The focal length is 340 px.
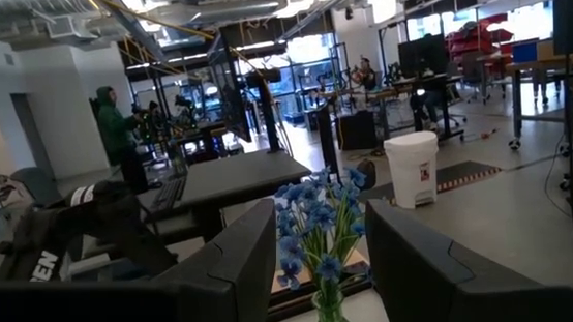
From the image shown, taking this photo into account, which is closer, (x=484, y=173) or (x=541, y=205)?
(x=541, y=205)

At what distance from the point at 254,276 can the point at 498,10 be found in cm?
615.8

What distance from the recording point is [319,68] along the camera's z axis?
5549mm

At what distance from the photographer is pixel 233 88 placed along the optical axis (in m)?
1.087

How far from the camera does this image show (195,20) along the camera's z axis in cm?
531.4

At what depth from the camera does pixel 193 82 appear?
5284 millimetres

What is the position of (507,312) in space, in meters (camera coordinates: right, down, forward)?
(0.031, 0.021, 0.046)

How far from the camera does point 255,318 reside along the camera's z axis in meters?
0.076

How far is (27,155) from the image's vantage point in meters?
5.380

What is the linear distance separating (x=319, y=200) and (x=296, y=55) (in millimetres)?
5474

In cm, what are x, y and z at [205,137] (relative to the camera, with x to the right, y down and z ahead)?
(-85.9, -25.5, 357.7)

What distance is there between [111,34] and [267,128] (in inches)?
182.60

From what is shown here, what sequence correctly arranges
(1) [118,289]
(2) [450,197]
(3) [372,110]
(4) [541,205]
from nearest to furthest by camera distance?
1. (1) [118,289]
2. (4) [541,205]
3. (2) [450,197]
4. (3) [372,110]

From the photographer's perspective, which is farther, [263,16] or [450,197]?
[263,16]

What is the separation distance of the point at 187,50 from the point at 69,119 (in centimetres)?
225.2

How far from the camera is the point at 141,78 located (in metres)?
5.508

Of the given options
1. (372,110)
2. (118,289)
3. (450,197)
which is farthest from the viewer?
(372,110)

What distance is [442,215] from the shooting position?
270.3 cm

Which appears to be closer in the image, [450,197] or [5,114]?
[450,197]

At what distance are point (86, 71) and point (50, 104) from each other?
0.784 meters

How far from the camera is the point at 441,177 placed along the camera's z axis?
11.398 ft

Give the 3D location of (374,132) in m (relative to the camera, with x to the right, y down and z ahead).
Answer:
(1.316, -0.433, 4.967)

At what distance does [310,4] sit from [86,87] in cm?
394.9
